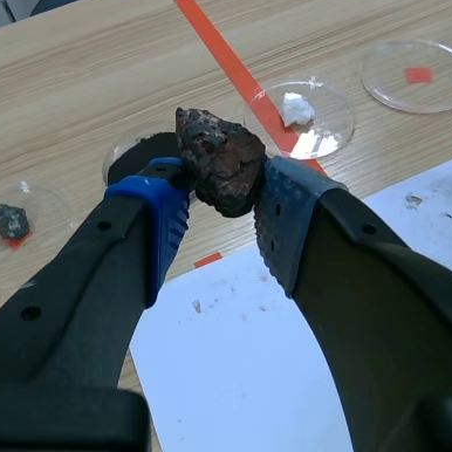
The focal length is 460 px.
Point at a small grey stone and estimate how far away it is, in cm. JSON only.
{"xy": [11, 221], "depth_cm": 34.6}
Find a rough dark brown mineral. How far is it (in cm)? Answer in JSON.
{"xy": [220, 159], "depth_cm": 13.4}
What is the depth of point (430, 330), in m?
0.08
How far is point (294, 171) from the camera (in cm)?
12.6
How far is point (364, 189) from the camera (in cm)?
34.2
